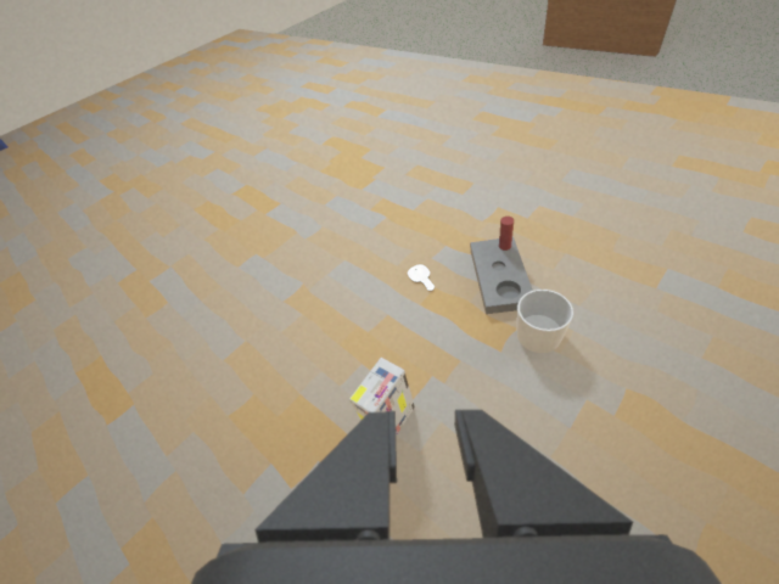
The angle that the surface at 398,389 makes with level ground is 89 degrees.
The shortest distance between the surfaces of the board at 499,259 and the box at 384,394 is 12.6 cm.
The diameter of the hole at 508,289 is 2.6 cm.
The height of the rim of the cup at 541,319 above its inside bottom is 3.6 cm.
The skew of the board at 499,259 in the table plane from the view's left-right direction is 88 degrees.
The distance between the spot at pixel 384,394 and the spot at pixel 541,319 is 19.0 cm.
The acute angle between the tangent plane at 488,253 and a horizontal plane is 0 degrees.
